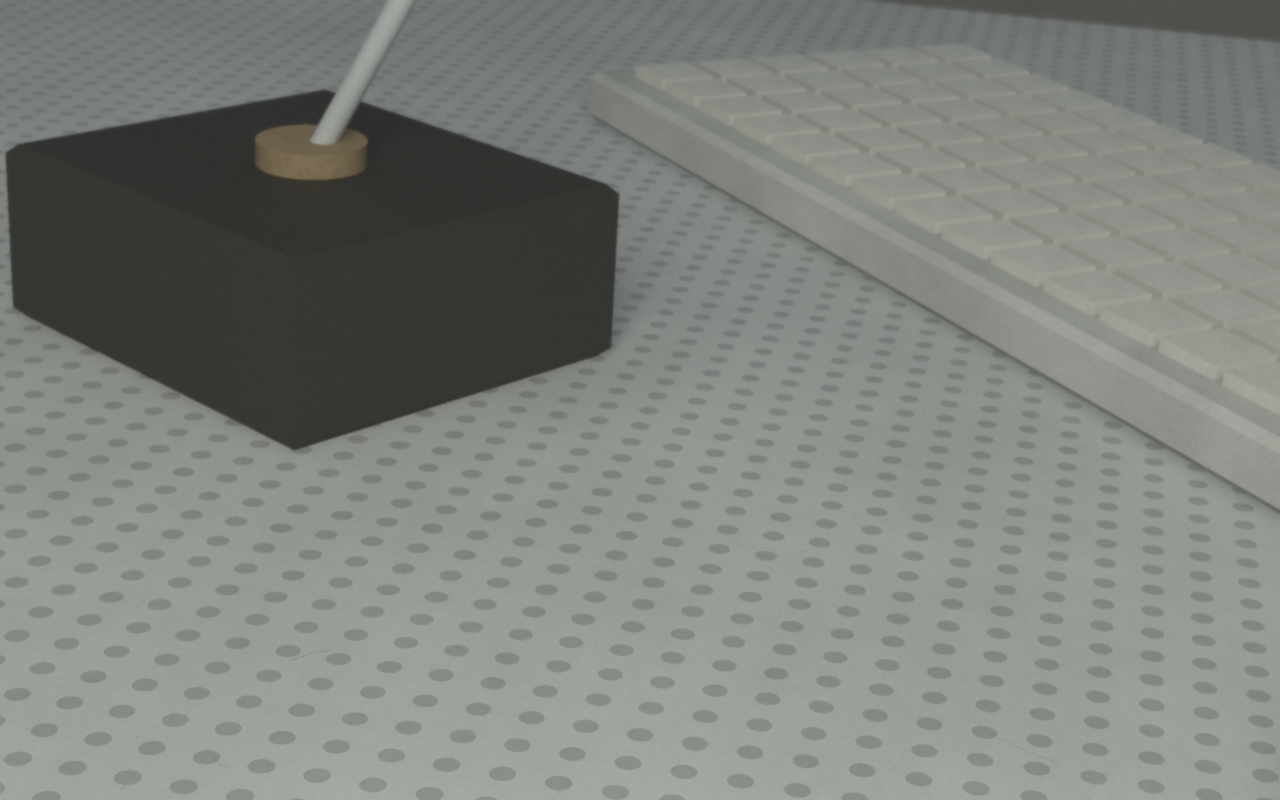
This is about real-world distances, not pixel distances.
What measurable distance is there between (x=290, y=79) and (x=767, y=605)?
34.7 centimetres

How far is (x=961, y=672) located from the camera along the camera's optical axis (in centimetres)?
35.4

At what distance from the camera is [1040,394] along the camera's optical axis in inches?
18.35

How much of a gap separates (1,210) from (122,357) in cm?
11.0

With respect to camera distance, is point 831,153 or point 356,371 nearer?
point 356,371

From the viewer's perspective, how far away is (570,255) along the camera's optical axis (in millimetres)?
454

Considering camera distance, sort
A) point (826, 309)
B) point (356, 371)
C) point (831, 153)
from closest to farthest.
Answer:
point (356, 371)
point (826, 309)
point (831, 153)

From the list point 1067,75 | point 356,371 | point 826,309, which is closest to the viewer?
point 356,371

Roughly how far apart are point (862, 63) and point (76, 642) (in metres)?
0.369

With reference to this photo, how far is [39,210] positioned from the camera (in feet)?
1.501

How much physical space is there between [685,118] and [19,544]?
269 mm

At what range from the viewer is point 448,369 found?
1.439 feet

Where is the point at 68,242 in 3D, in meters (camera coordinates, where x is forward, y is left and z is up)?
(0.453, 0.114, 0.031)

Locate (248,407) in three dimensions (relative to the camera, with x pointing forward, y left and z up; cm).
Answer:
(42.2, 7.3, -0.1)

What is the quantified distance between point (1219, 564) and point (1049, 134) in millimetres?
225

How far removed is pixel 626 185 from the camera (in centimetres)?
58.8

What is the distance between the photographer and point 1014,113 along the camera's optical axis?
0.613 m

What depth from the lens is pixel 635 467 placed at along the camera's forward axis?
0.420m

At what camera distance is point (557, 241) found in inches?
17.71

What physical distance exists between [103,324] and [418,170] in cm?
7.0

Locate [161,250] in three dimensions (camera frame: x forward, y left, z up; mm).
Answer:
(430, 91, 28)

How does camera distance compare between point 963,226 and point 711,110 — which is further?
point 711,110

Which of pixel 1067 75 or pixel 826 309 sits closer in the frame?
pixel 826 309
